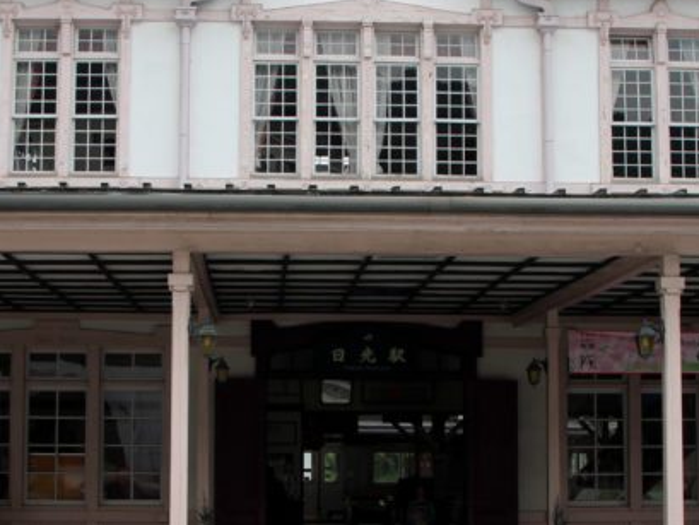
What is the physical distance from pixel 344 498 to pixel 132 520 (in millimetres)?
8996

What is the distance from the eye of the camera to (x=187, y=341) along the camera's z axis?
11.8 meters

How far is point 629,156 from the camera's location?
1712 centimetres

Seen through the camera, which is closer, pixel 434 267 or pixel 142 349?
pixel 434 267

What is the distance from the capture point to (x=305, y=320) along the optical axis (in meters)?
17.6

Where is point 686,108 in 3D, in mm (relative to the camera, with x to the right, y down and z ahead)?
(3854, -1762, 17218)

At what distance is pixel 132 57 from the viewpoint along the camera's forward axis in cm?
1673

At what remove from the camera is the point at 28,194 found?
11121mm

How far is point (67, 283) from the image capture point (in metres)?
15.0

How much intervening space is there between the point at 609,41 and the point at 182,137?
4970 millimetres

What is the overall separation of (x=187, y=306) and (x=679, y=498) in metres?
4.15

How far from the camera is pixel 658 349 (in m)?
15.5

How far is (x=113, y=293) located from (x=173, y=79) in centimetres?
256

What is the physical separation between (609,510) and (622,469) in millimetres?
528

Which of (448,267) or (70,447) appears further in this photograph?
(70,447)

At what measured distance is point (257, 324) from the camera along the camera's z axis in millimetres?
17508

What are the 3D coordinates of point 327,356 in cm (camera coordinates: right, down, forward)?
(-25, 107, 1735)

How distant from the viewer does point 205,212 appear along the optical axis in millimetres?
11403

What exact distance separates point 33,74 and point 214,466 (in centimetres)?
488

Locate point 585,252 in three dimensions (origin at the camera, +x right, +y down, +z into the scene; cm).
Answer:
(188, -8, 1206)
